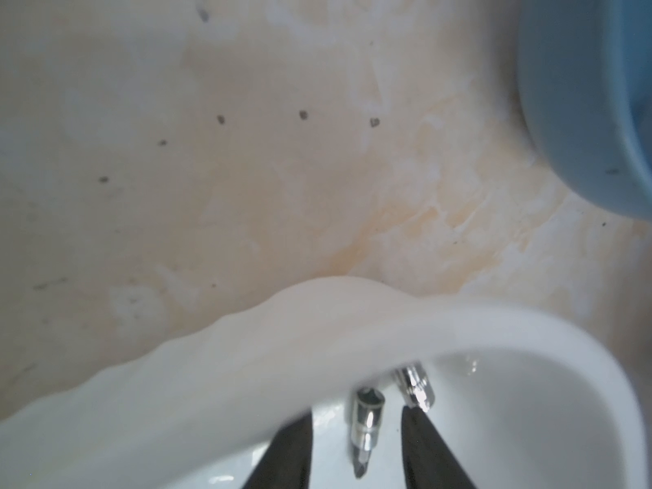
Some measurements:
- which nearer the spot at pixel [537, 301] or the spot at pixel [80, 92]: the spot at pixel [80, 92]
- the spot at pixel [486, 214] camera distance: 100 millimeters
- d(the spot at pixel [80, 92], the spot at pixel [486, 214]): 126 millimeters
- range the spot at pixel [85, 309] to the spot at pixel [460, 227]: 118 millimeters
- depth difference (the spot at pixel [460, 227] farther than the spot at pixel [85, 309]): 21 millimeters
